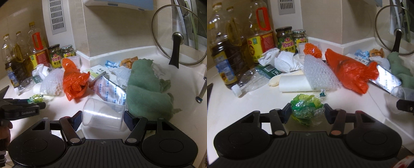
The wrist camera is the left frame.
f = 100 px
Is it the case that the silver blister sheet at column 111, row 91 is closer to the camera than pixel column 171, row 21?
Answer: Yes
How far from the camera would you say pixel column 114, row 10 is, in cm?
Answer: 29.0 cm
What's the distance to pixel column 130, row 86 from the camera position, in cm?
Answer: 19.2 cm
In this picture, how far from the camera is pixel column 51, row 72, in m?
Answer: 0.306 m
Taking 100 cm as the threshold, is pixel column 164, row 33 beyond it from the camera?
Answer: No
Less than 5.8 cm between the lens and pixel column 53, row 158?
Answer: Yes
